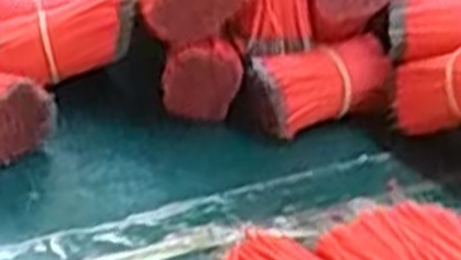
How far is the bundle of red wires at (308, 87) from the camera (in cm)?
49.6
